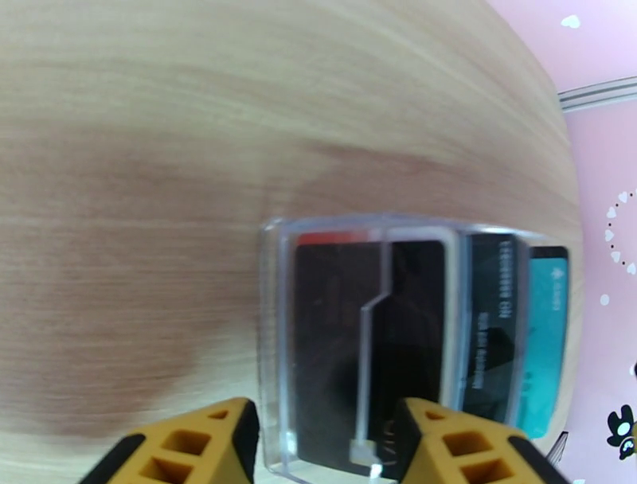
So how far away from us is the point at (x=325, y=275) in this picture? Maybe 11.2cm.
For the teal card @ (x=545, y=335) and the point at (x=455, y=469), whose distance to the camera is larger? I think the teal card @ (x=545, y=335).
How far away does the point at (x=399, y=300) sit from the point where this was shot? Roughly 9.8cm from the viewpoint.
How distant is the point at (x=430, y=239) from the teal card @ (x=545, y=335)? About 8.0cm, straight-line.
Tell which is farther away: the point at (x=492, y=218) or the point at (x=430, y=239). I'd go with the point at (x=492, y=218).
